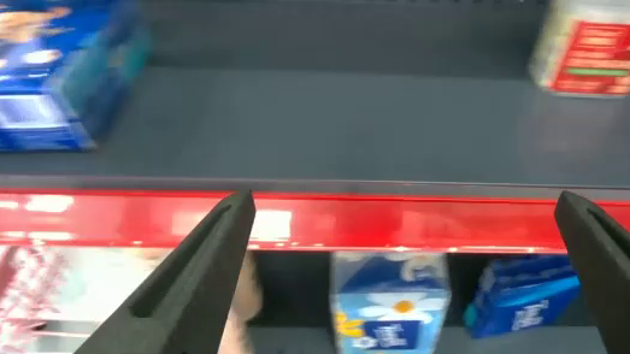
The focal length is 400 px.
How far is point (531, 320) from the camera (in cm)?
57.8
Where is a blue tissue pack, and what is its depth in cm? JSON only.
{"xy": [528, 284], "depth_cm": 49.4}
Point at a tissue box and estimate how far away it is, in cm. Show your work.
Pixel: (389, 284)
Endpoints: (331, 307), (446, 307)
Size in the image = 446 - 331 = 115 px
True size ~ 13.0 cm
Distance from the camera = focal length * true size / size in the image = 400 * 13.0 / 115 = 45.2 cm
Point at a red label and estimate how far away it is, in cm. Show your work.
Pixel: (608, 58)
Endpoints: (609, 93), (613, 24)
Size in the image = sqrt((613 - 609)**2 + (93 - 24)**2) = 69 px
True size ~ 5.5 cm
Distance from the camera = focal length * true size / size in the image = 400 * 5.5 / 69 = 31.9 cm
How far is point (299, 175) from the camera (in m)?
0.249
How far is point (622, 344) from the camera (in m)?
0.091
